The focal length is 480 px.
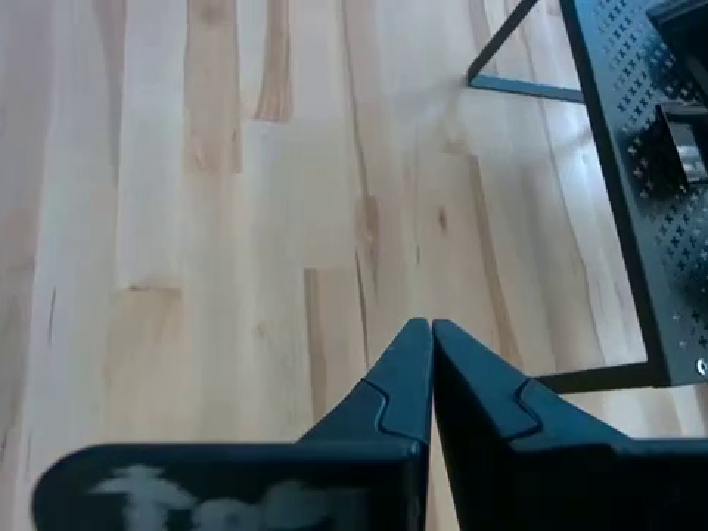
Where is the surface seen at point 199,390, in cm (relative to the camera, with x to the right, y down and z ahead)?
(-10.3, 8.4, 33.5)

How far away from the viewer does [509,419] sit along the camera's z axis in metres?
0.062

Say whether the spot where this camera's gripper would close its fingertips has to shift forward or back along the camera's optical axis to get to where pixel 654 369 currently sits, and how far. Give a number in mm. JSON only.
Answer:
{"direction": "forward", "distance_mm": 160}

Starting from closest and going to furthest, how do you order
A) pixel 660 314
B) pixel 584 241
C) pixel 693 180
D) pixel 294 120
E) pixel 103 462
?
1. pixel 103 462
2. pixel 660 314
3. pixel 693 180
4. pixel 294 120
5. pixel 584 241

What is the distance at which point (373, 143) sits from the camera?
0.428m

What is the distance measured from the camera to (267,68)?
1.383 feet

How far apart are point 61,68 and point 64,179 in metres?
0.091

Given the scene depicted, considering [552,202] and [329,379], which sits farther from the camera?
[552,202]

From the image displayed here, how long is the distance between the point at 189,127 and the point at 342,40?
17.0 centimetres

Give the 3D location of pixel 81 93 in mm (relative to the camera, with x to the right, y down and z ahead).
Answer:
(-201, -128, 372)

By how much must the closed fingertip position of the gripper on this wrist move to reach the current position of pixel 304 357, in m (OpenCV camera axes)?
(-0.055, 0.050, 0.252)

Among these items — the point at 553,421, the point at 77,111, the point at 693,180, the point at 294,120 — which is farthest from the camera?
the point at 294,120

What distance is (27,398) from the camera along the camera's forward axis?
1.012ft

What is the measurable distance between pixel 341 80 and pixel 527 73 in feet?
0.709

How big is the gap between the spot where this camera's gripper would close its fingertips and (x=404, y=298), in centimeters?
28.7

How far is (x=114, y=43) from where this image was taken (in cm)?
39.0

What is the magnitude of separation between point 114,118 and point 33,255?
0.379 feet

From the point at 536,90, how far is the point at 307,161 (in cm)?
27.4

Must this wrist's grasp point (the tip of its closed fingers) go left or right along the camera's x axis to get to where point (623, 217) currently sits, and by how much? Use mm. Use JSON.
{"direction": "right", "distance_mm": 150}

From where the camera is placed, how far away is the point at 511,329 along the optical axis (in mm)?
413

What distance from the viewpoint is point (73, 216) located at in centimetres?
34.6

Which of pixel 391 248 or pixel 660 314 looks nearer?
pixel 660 314

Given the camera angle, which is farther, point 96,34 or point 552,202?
point 552,202

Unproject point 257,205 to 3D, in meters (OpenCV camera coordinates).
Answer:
(-0.074, -0.047, 0.383)

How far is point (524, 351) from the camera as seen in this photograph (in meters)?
0.410

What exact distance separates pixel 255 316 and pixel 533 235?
267mm

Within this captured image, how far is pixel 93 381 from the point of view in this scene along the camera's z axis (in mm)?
320
